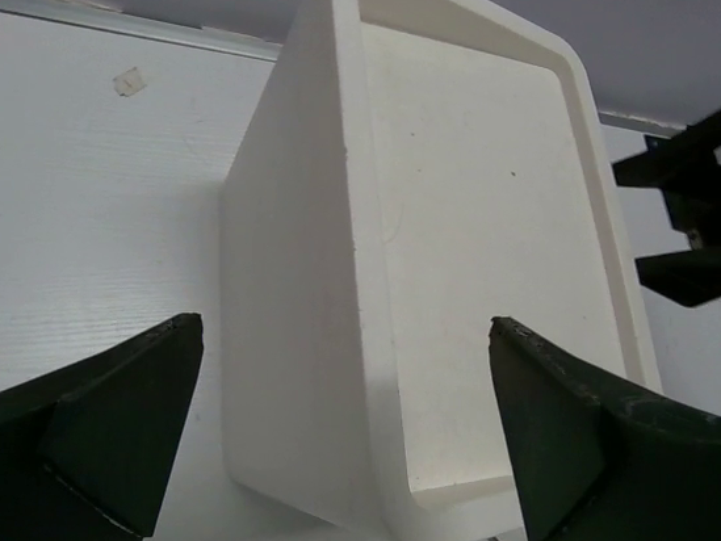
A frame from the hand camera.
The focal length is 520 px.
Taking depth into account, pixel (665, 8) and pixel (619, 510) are 67 cm apart.
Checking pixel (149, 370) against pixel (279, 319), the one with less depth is pixel (149, 370).
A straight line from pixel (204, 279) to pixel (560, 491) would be 39 cm long.
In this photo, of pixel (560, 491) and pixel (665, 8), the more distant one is pixel (665, 8).
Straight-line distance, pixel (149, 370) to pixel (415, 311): 14 cm.
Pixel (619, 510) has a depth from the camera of 7 cm.
